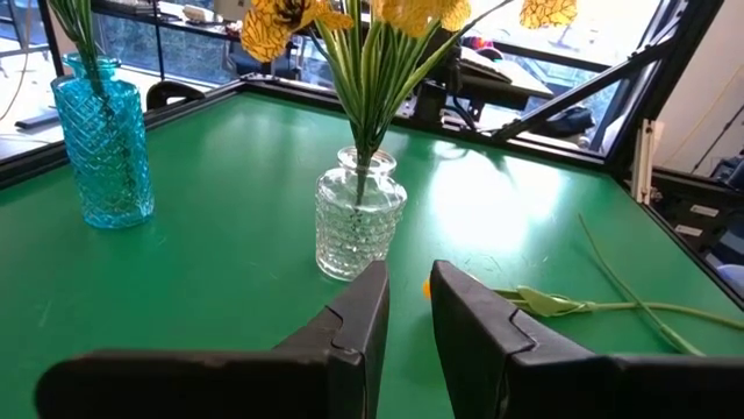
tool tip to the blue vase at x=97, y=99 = 296mm
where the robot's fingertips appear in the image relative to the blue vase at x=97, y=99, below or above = below
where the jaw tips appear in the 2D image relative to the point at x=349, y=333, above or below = above
